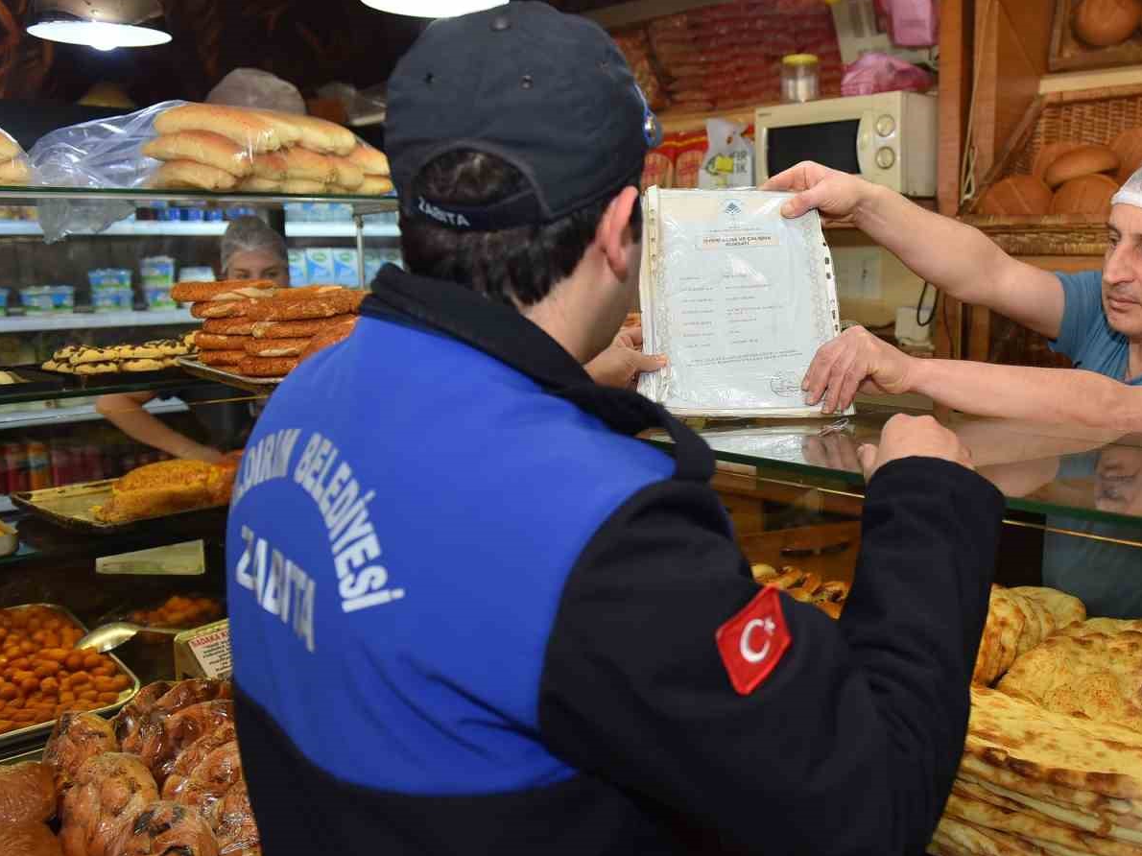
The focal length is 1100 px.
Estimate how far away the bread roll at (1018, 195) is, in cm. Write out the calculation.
Edges: (979, 197), (1052, 197)
Physical size ≈ 21.0 cm
Size in pixels = 1052 - 979 = 73 px
Distance from the camera = focal length * physical size / size in pixels = 1100 * 21.0 / 73 = 316.4 cm
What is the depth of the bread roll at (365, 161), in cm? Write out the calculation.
Edges: (352, 149), (388, 175)
Physical size ≈ 9.4 cm
Size in pixels = sqrt((388 - 352)^2 + (175 - 149)^2) = 44 px
Distance from the camera = focal length * physical size / size in pixels = 1100 * 9.4 / 44 = 235.0 cm
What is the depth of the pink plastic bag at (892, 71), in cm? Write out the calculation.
Edges: (840, 82), (933, 76)
Physical size ≈ 31.4 cm
Size in pixels = sqrt((933 - 840)^2 + (82 - 76)^2) = 93 px
Distance from the camera = focal length * physical size / size in pixels = 1100 * 31.4 / 93 = 371.4 cm
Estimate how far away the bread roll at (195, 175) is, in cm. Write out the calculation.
Edges: (152, 175), (239, 181)
Physical size ≈ 16.3 cm
Size in pixels = sqrt((239 - 152)^2 + (181 - 175)^2) = 87 px
Distance from the camera = focal length * physical size / size in pixels = 1100 * 16.3 / 87 = 206.1 cm
